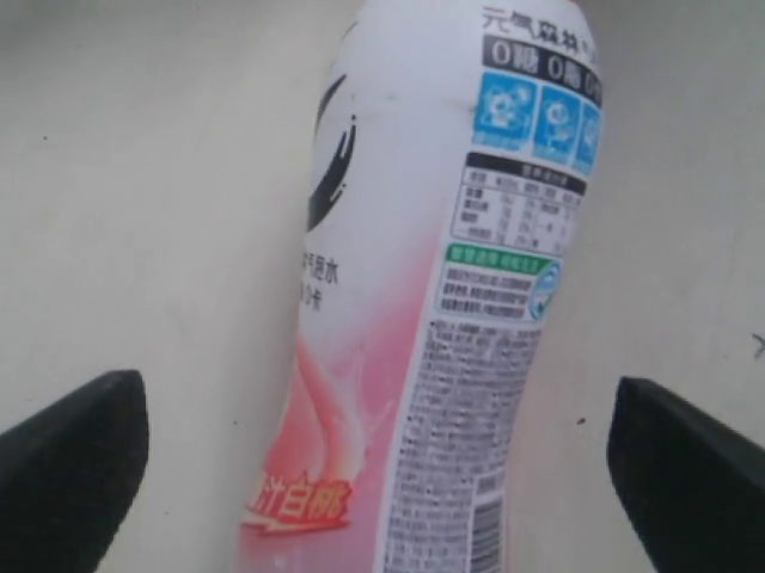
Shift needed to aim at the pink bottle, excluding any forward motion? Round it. 0 cm right; 2 cm up
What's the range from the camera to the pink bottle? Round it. about 12 cm
